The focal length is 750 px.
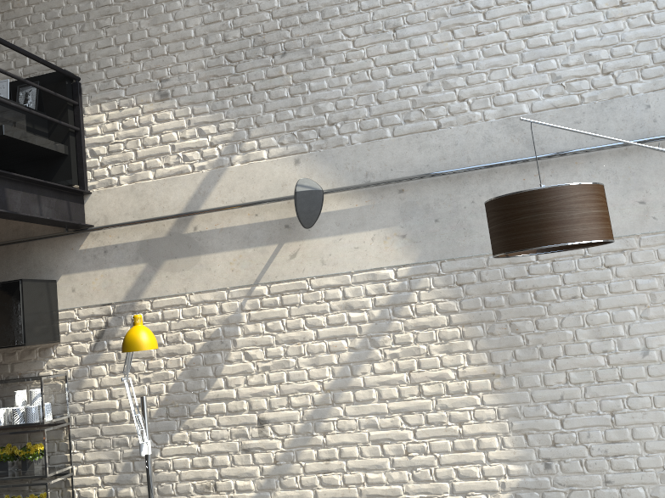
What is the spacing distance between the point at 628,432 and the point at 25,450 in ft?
11.9

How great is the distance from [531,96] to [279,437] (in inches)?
100

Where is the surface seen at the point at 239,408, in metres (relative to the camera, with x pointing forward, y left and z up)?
(4.73, 0.58, -0.99)

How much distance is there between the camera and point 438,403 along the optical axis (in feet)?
14.6

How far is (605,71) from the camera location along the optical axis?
14.2ft

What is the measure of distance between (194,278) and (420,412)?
64.4 inches

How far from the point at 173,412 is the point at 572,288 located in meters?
2.55

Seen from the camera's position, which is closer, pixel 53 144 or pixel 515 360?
pixel 515 360

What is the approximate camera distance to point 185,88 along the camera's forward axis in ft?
16.3

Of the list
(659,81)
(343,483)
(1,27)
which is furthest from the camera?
(1,27)

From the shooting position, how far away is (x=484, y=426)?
4389 millimetres

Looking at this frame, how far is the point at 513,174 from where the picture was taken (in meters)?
4.43

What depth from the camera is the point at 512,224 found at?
3.49m

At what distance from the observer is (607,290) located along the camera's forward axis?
4279 mm

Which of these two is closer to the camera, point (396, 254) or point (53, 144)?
point (396, 254)

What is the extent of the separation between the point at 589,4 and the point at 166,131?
2.76 metres

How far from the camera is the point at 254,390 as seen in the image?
15.5ft

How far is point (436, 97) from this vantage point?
456 centimetres

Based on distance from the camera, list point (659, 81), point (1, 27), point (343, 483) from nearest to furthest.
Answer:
point (659, 81)
point (343, 483)
point (1, 27)

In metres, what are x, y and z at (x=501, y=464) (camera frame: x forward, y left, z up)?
(4.36, -0.94, -1.20)

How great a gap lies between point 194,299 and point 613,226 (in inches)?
101

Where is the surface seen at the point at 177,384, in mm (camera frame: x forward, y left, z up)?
(4839, 995, -866)
